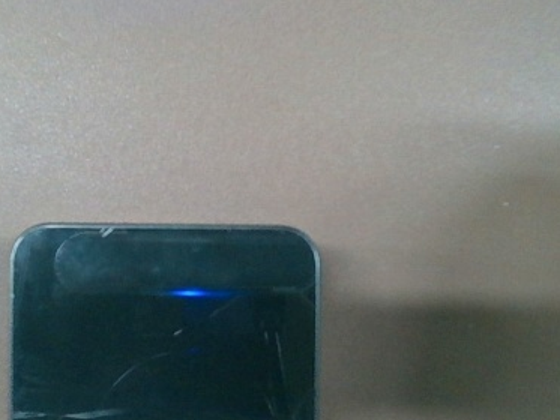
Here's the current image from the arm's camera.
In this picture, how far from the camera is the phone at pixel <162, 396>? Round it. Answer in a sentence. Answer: Relative to the camera, the phone at pixel <162, 396> sits at a depth of 13 cm.
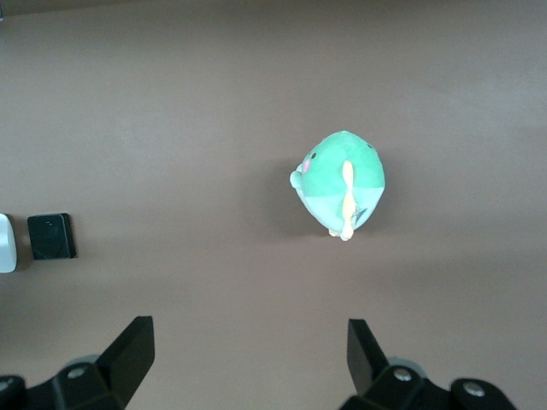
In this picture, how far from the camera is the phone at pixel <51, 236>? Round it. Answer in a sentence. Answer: Relative to the camera, the phone at pixel <51, 236> sits at a depth of 60 cm.
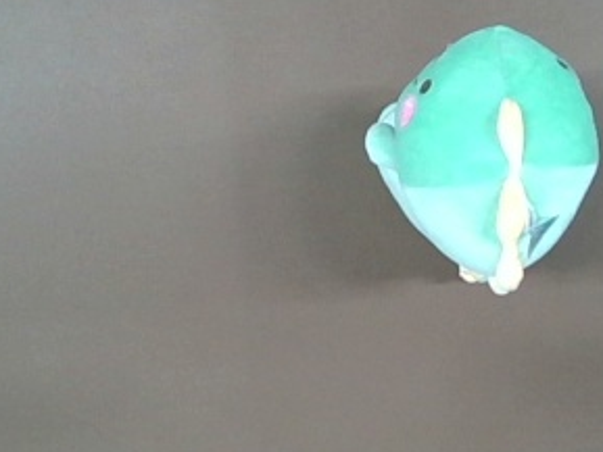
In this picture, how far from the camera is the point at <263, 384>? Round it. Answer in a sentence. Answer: Relative to the camera, the point at <263, 384> sits at a depth of 59 cm.
